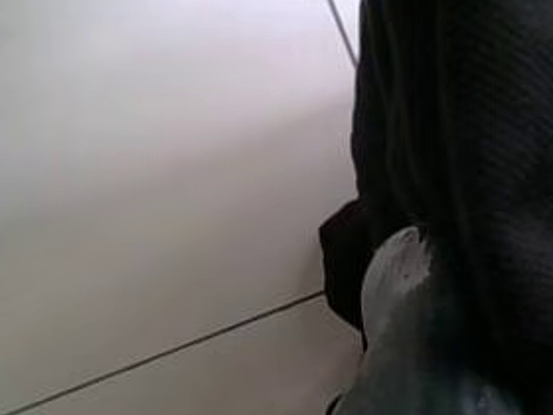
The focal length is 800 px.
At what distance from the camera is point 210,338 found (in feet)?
2.11

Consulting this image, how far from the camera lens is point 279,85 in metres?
0.63

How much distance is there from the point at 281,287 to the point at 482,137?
578mm

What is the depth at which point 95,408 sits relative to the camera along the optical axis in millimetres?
656

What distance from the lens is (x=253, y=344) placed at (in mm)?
636

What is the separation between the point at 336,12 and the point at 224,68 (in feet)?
0.33

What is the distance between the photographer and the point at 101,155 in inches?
25.83

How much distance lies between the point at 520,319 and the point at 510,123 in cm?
1.5

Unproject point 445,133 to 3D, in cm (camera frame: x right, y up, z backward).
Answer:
(1.4, 0.6, -6.2)

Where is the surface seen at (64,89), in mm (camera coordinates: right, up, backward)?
(-169, 94, -663)

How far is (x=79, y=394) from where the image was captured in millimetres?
660

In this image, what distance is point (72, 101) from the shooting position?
2.169ft

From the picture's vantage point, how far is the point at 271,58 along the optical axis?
62.8 centimetres

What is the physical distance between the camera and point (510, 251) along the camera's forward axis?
5.9cm

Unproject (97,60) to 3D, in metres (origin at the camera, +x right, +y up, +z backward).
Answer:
(-0.142, 0.118, -0.656)

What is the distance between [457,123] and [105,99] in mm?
618
